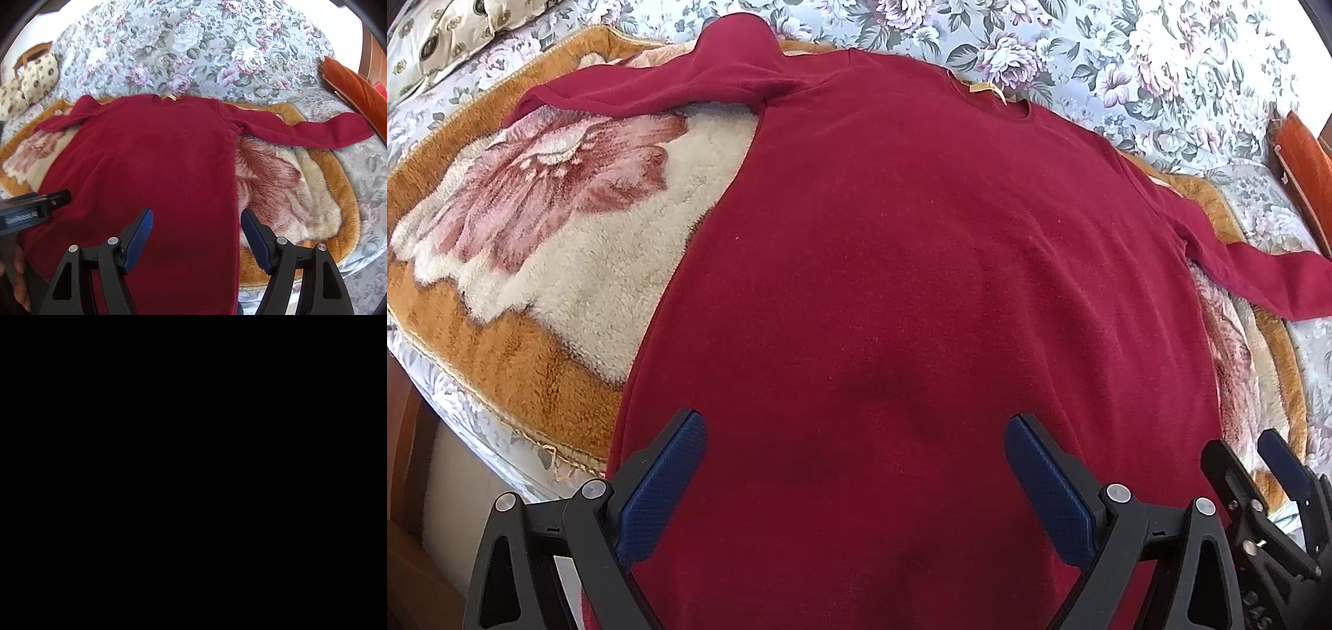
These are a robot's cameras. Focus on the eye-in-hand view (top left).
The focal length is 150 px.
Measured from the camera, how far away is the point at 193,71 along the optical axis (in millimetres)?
408

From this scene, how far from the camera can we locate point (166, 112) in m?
0.329

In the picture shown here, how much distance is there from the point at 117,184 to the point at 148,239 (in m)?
0.089

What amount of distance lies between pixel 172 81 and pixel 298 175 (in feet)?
1.485

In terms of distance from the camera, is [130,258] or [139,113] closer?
[130,258]

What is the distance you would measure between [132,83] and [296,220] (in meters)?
0.593

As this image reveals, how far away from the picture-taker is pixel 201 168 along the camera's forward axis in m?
0.206

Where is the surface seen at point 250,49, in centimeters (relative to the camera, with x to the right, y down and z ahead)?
(19.1, -41.8, 35.6)

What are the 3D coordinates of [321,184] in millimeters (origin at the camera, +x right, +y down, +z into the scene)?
(215, 22, 184)

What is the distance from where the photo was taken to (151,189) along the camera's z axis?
0.595 feet

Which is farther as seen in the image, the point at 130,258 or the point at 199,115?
the point at 199,115

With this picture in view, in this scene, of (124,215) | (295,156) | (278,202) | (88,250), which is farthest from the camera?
(295,156)

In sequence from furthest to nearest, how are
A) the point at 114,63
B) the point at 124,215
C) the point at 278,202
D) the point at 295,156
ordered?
the point at 114,63, the point at 295,156, the point at 278,202, the point at 124,215

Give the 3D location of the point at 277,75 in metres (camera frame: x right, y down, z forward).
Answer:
(0.281, -0.328, 0.372)

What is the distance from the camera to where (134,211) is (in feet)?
0.527

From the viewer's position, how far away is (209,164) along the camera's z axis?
210mm

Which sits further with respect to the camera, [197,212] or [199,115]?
[199,115]

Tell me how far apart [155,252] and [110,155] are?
0.546ft

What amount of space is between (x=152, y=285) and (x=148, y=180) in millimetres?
127

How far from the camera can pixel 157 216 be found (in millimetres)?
158

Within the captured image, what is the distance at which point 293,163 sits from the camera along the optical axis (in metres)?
0.229

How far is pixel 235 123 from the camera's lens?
283 millimetres

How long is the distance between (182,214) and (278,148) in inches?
8.81
